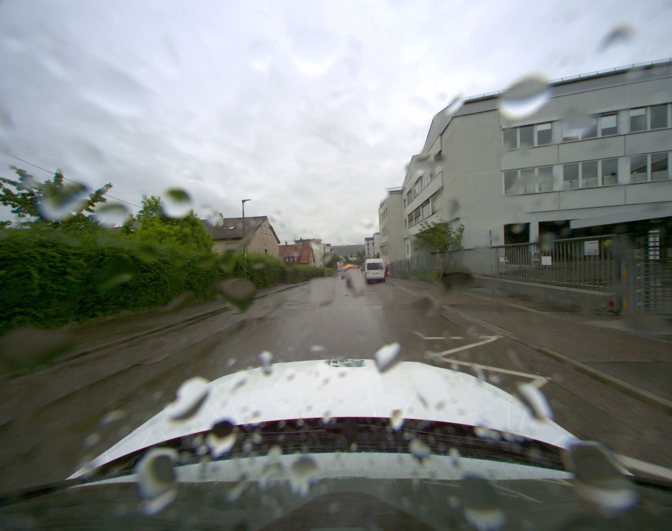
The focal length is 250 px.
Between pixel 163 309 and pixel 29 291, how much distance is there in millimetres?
4429

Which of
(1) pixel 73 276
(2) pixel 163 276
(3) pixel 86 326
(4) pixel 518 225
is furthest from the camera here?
(4) pixel 518 225

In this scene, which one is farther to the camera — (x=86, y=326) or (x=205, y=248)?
(x=205, y=248)

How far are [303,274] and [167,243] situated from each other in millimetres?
25371

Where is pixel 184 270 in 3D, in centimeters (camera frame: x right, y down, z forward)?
(-672, 28, 1078)

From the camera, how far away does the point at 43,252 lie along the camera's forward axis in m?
5.86

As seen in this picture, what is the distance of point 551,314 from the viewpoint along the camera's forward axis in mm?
7151

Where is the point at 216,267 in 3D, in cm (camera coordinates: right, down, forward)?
(-653, 20, 1319)

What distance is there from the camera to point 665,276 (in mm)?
5444

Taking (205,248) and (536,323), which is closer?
(536,323)

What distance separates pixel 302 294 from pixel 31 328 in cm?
1054

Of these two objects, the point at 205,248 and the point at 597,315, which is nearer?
the point at 597,315

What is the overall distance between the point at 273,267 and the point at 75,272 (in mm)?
16181

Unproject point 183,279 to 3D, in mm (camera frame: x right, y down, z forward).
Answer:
(-6607, 643, 10581)

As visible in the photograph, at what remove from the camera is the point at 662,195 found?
16.8 m

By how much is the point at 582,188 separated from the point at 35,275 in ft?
90.8

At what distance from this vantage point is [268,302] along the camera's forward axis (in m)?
12.4

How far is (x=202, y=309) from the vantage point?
10027mm

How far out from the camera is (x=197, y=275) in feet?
38.8

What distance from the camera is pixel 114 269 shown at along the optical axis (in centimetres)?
765

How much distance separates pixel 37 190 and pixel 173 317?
6623mm

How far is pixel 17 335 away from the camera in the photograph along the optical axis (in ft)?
18.4

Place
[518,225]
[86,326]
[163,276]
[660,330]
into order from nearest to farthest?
[660,330], [86,326], [163,276], [518,225]
